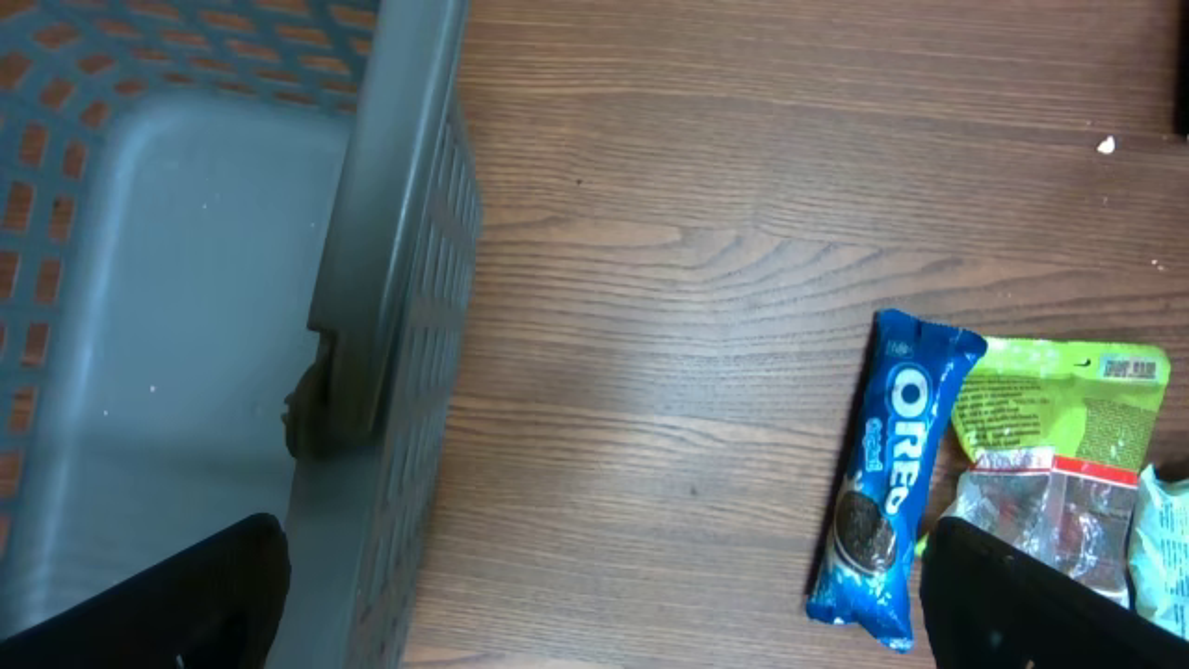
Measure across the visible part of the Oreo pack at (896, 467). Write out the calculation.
True size ≈ 18.8 cm
Edge pixels: (858, 623), (933, 324)
Size in pixels = √((933 − 858)² + (623 − 324)²) = 308 px
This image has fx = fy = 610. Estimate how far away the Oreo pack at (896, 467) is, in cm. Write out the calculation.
Depth = focal length × true size ÷ size in pixels = 610 × 18.8 ÷ 308 = 37.2 cm
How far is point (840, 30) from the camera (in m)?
0.400
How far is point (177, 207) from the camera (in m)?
0.380
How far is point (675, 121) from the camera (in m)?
0.395
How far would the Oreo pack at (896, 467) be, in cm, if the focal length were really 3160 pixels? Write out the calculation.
Depth = focal length × true size ÷ size in pixels = 3160 × 18.8 ÷ 308 = 192.9 cm
